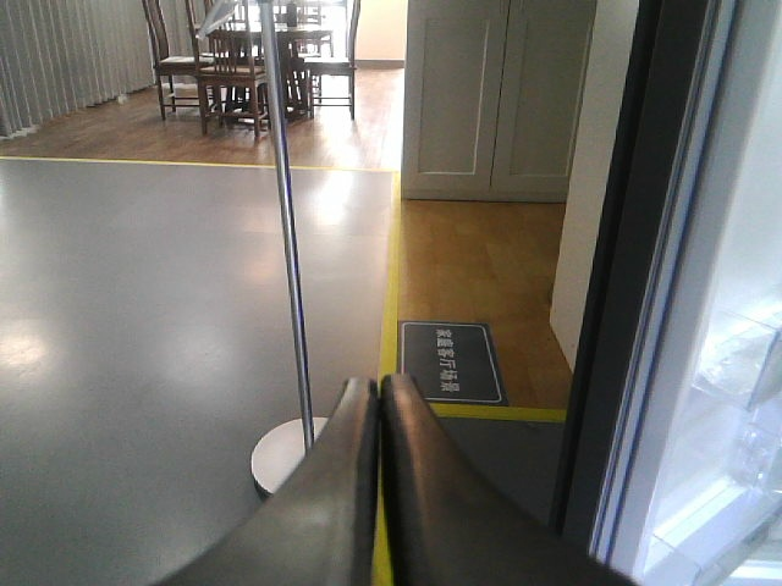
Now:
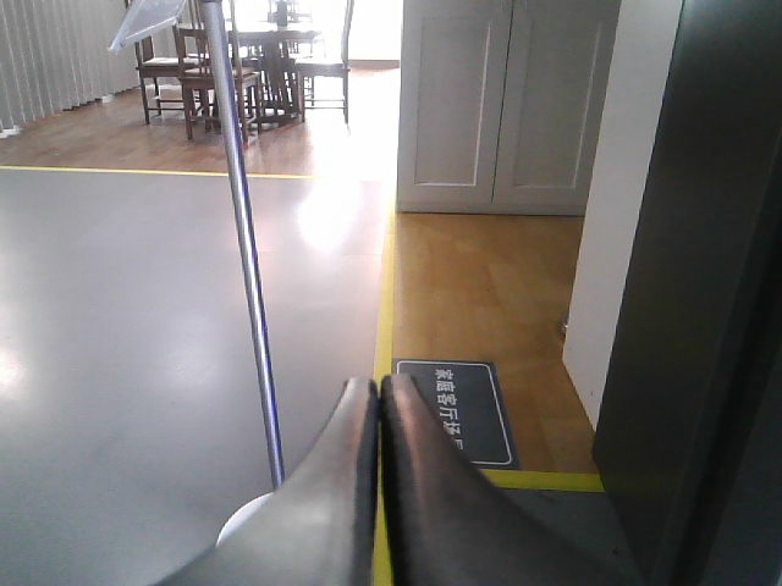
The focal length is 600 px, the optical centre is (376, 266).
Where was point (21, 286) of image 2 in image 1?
[61, 260]
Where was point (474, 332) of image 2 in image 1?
[471, 300]
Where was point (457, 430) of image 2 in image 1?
[455, 376]
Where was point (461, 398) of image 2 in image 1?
[458, 352]
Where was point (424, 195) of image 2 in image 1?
[427, 184]
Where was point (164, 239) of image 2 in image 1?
[187, 222]
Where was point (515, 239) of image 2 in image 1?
[510, 223]
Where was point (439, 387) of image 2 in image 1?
[439, 343]
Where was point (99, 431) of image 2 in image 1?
[144, 376]
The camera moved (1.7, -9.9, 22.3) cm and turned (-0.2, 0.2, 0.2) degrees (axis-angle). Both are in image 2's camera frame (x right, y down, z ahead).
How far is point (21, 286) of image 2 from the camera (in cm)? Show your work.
Match in image 1: (61, 260)
Lens distortion: small
With the camera's turn undone = (61, 260) rotated by (0.2, -0.2, -0.2) degrees = (58, 259)
Parallax in x = 58 − 21 = 37 px
Pixels from centre = 58 − 376 = -318 px
Depth = (focal length × move right − pixels from centre × move ahead) / parallax = (600 × 1.7 − (-318) × 22.3) / 37 = (1020 − (-7091.4)) / 37 = 8111.4 / 37 = 219.2 cm
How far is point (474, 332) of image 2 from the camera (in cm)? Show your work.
Match in image 1: (471, 300)
Lens distortion: small
With the camera's turn undone = (471, 300) rotated by (0.2, -0.2, -0.2) degrees = (469, 298)
Parallax in y = 298 − 332 = -34 px
Pixels from centre = 298 − 266 = 32 px
Depth = (focal length × move down − pixels from centre × move ahead) / parallax = (600 × (-9.9) − 32 × 22.3) / (-34) = (-5940 − 713.6) / (-34) = -6653.6 / (-34) = 195.7 cm
